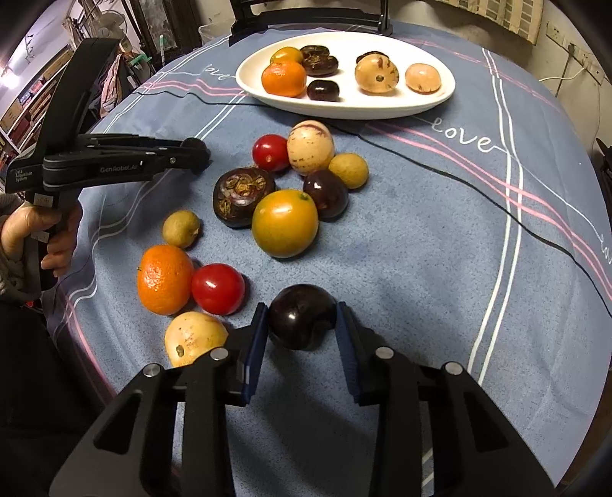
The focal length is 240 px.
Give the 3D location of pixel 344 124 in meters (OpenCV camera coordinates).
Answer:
(0.038, -0.115, 0.192)

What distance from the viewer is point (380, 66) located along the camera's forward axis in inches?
6.51

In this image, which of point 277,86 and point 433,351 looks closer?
point 433,351

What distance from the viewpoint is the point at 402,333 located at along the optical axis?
11.7 centimetres

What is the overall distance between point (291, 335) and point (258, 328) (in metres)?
0.019

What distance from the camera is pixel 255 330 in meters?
0.092

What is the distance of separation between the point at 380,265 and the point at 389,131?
0.129 m

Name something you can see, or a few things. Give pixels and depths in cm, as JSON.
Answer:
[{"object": "pale yellow fruit", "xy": [193, 338], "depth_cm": 10.0}, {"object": "blue tablecloth", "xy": [421, 249], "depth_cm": 13.5}, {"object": "big yellow-orange fruit", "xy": [285, 223], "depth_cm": 11.9}, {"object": "red tomato", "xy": [218, 289], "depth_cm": 12.0}, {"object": "brown mottled fruit", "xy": [243, 196], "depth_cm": 14.7}, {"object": "dark plum", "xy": [301, 322], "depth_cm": 10.7}]

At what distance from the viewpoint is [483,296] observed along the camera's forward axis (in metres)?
0.116

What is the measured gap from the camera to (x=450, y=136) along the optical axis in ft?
0.557

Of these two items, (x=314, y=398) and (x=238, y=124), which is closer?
(x=314, y=398)

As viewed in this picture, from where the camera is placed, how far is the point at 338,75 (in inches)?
8.90

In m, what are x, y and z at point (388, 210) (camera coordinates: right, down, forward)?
(0.058, -0.027, 0.150)

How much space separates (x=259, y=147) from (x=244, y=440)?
19.8 cm

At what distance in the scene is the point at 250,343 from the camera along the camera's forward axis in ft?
0.273

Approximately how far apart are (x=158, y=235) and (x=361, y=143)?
187mm

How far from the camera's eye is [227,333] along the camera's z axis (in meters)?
0.120

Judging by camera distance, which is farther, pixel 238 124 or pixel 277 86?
pixel 238 124
